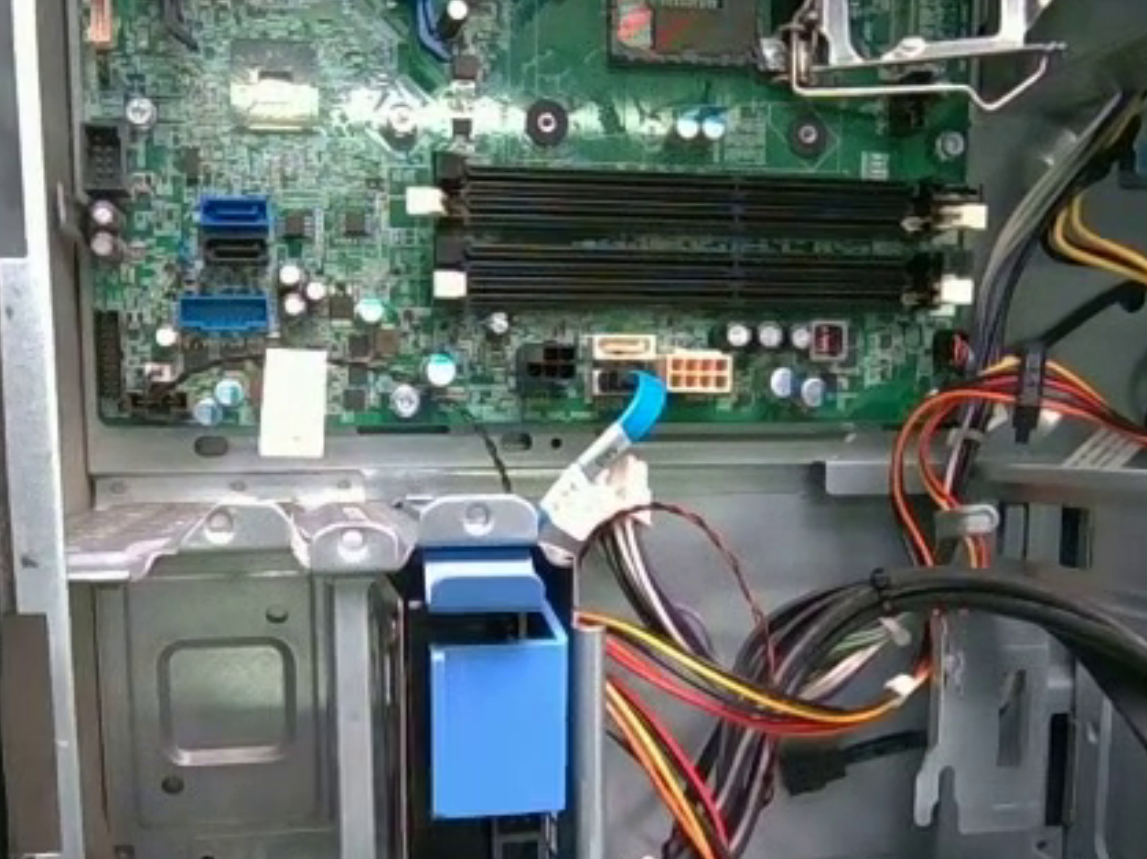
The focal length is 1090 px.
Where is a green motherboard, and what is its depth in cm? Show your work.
Pixel: (451, 141)
Edges: (80, 159), (961, 159)
Span in the image = 961 - 80 = 881 px
Physical span: about 24.3 cm
Distance from the camera = focal length * physical span / span in the image = 1090 * 24.3 / 881 = 30.1 cm
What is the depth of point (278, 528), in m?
0.151
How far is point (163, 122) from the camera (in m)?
0.274
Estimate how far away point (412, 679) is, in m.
0.162
